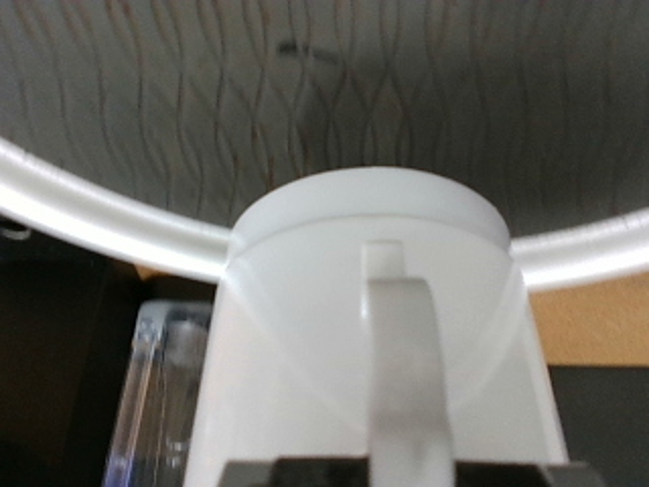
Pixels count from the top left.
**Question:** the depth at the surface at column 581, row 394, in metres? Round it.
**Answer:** 0.73 m.

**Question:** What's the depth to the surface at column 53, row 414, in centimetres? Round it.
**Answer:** 44 cm.

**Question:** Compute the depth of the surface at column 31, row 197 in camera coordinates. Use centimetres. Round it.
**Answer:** 18 cm.

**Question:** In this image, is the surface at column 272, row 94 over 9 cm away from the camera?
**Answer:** Yes.

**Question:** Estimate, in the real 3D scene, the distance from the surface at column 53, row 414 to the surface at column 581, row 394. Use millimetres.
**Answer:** 569 mm.

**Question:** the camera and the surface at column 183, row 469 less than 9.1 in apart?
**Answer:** No.

